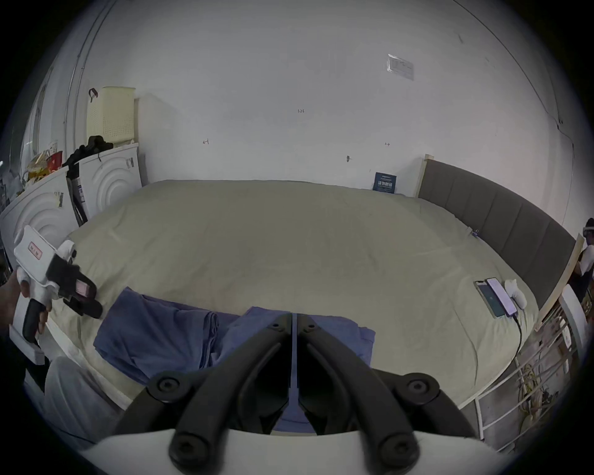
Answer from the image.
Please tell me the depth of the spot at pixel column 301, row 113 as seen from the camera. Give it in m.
0.925
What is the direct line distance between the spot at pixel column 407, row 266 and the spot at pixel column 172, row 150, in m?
1.551
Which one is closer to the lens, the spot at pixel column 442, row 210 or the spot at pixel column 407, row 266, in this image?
spot at pixel column 407, row 266
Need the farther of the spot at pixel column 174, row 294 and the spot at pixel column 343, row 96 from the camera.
spot at pixel column 343, row 96
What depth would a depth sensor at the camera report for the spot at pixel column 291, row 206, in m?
0.673
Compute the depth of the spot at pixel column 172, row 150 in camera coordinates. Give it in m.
1.002
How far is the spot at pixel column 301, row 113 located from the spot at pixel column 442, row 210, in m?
1.031
